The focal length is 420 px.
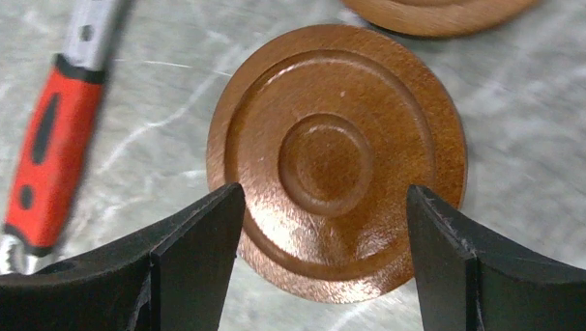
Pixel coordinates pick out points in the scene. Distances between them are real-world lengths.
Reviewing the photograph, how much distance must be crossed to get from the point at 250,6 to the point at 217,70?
0.03 m

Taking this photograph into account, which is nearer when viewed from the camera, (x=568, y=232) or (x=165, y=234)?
(x=165, y=234)

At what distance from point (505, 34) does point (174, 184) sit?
6.48 inches

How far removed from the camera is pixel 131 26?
0.22m

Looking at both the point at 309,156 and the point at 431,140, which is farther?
the point at 309,156

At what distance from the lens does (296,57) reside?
0.543ft

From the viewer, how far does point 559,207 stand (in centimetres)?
13.7

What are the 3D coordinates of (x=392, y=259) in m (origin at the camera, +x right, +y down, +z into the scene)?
(0.037, 0.035, 0.154)

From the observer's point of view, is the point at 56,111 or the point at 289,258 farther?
the point at 56,111

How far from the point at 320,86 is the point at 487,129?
6.5 centimetres

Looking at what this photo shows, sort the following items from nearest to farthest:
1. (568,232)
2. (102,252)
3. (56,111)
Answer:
1. (102,252)
2. (568,232)
3. (56,111)

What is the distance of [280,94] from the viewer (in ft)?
0.56

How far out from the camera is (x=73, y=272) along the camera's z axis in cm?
7.6

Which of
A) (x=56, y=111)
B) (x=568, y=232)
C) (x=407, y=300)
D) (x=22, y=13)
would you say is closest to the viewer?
(x=568, y=232)

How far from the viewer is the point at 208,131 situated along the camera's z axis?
205 mm

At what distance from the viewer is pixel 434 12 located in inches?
5.59

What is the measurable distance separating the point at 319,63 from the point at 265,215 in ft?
0.21

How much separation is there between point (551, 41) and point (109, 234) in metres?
0.23

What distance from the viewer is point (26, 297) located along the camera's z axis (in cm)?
5.2

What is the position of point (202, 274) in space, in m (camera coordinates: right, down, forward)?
(-0.022, 0.028, 0.111)

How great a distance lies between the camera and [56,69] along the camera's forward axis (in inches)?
9.11

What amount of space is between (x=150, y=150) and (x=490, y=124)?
0.16 meters

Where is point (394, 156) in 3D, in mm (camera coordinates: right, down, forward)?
(38, -3, 153)
